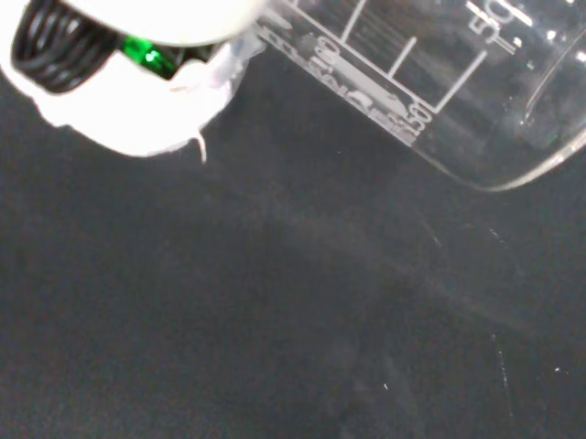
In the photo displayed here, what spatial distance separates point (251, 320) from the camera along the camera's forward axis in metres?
0.24

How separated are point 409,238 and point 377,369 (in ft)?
0.21

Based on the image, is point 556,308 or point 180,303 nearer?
point 180,303

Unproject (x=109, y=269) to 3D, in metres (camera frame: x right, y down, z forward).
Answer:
(-0.076, 0.020, 0.228)

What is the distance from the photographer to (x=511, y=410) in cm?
26.9

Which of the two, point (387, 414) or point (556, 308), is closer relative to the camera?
point (387, 414)

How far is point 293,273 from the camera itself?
0.821ft

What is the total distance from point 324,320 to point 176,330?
65 millimetres

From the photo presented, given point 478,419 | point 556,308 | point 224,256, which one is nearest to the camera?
point 224,256

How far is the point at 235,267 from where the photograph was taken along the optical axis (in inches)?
9.58

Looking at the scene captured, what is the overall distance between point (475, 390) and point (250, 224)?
132 millimetres

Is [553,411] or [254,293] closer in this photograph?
[254,293]

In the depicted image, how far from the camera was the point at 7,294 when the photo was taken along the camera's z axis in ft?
0.71

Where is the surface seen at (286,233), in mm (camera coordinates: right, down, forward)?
(-4, 6, 253)

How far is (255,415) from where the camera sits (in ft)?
0.77

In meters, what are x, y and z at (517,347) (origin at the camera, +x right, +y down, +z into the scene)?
(0.109, 0.062, 0.277)

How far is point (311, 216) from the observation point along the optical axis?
0.847ft

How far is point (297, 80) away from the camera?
0.883 ft

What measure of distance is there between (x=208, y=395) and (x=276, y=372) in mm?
30

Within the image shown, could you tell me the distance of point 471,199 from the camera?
0.28 metres

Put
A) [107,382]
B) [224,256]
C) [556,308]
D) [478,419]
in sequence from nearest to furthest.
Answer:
[107,382] < [224,256] < [478,419] < [556,308]

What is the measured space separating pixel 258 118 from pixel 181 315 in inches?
3.79
